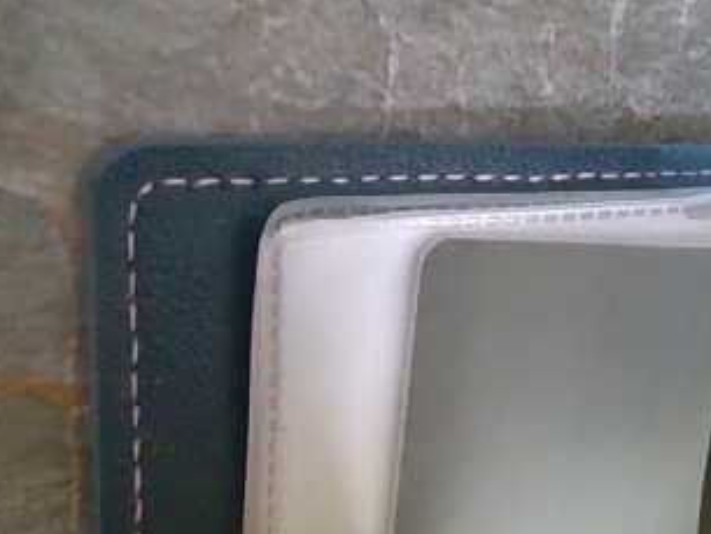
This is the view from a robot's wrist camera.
<question>What's the depth of the point at 278,297 in this frame?
(1) 81 millimeters
(2) 114 millimeters
(3) 58 millimeters
(4) 161 millimeters</question>
<answer>(1) 81 millimeters</answer>
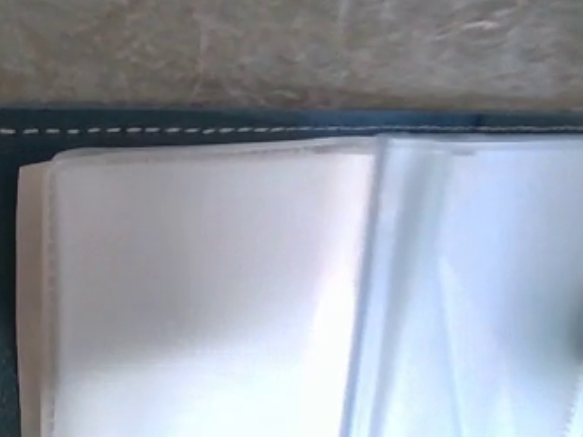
<question>What's the depth of the point at 364,95 in this frame?
(1) 127 millimeters
(2) 68 millimeters
(3) 36 millimeters</question>
<answer>(1) 127 millimeters</answer>
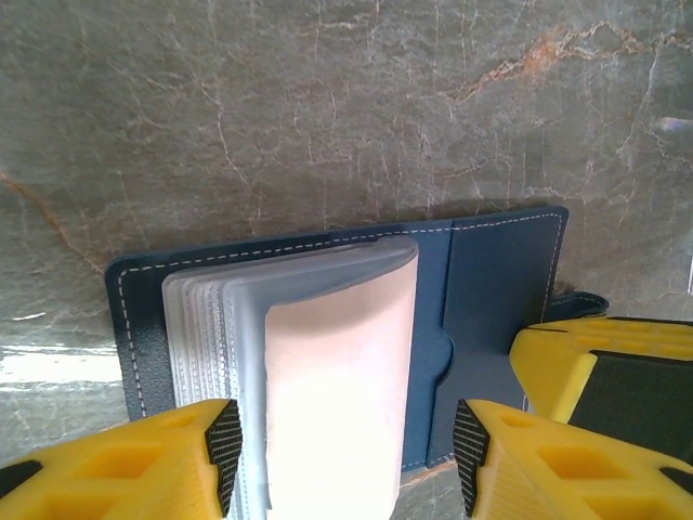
<question>What's the depth of the point at 600,332 in this frame?
(1) 305 millimeters
(2) 586 millimeters
(3) 159 millimeters
(4) 83 millimeters</question>
<answer>(3) 159 millimeters</answer>
